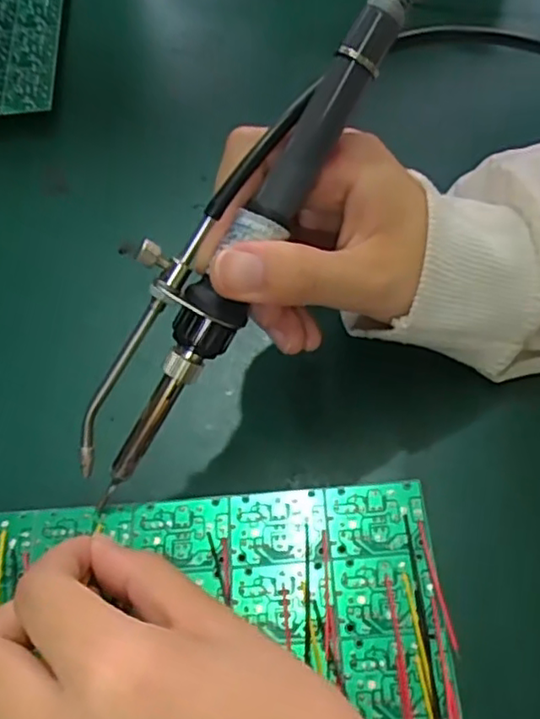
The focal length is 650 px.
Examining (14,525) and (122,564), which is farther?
(14,525)

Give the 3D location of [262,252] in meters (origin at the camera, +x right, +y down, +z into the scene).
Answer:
(-0.002, -0.032, 0.196)

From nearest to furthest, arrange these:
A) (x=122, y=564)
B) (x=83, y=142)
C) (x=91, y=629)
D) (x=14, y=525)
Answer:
(x=91, y=629) → (x=122, y=564) → (x=14, y=525) → (x=83, y=142)

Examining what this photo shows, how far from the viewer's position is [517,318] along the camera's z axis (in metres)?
0.241

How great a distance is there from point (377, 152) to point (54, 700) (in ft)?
0.600

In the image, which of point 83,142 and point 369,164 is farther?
point 83,142

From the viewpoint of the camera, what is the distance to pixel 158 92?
375 mm

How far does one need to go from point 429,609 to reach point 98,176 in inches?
10.43

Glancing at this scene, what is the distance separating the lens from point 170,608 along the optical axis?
0.626ft

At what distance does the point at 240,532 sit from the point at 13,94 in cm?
27.0

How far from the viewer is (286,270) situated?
197 mm

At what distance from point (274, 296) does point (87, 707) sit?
0.393 ft

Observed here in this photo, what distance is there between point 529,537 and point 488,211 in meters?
0.127

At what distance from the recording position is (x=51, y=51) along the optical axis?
370 millimetres

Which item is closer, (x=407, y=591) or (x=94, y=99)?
(x=407, y=591)

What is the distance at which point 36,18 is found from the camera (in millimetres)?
385

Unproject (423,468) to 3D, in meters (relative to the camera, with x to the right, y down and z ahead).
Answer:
(0.061, 0.043, 0.251)

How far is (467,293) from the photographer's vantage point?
0.227 m

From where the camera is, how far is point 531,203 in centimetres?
24.1

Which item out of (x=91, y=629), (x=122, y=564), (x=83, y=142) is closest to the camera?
(x=91, y=629)

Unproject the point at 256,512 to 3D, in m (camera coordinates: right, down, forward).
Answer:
(-0.005, 0.056, 0.233)

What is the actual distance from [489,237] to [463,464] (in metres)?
0.088

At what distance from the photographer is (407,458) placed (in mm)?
253
